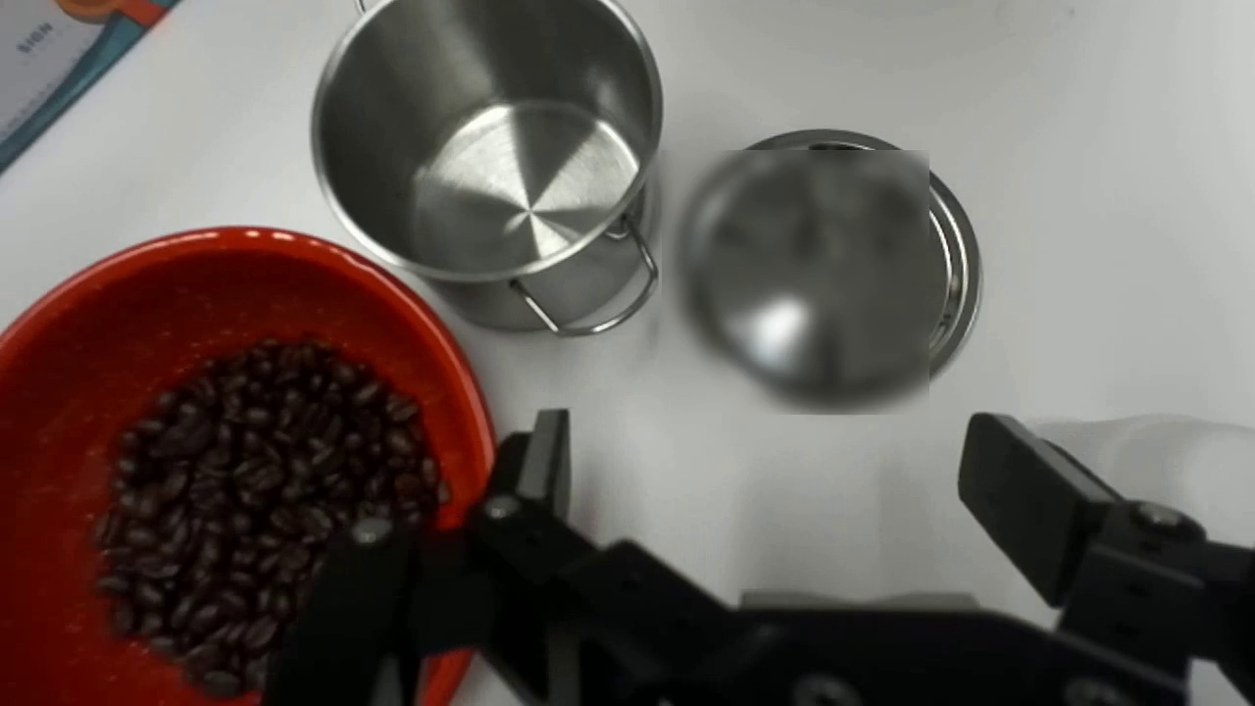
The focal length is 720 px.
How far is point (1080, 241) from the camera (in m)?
0.241
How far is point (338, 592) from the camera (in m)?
0.095
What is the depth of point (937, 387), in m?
0.235
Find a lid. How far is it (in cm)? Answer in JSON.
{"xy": [834, 285], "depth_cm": 24.3}
